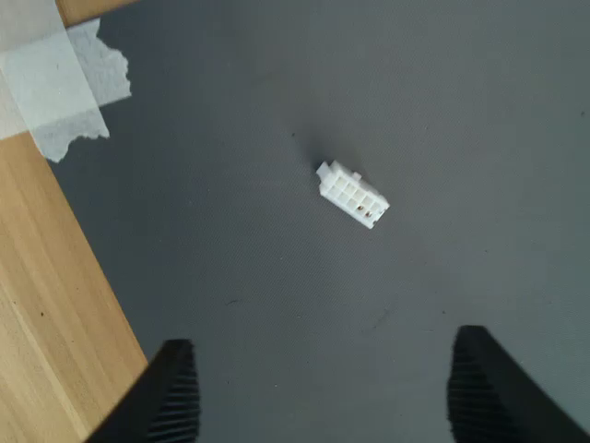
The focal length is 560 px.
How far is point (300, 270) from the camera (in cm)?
24.6
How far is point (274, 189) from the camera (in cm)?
23.5
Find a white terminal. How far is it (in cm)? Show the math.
Location: (343, 186)
Edges: (318, 169), (382, 214)
Apparent span = sqrt((382 - 318)^2 + (214 - 169)^2) = 78 px
True span ≈ 3.2 cm
Distance from the camera = focal length * true span / apparent span = 560 * 3.2 / 78 = 23.0 cm
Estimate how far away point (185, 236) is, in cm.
24.1
